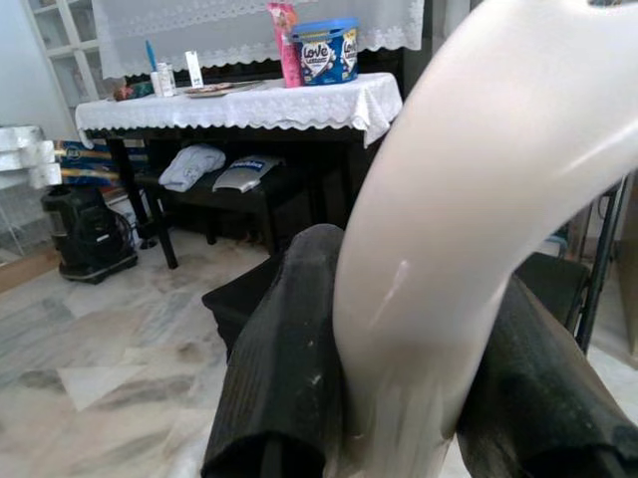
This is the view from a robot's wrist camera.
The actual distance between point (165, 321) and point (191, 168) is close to 0.53 metres.
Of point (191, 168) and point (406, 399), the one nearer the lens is point (406, 399).
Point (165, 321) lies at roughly 1.36 metres from the camera.
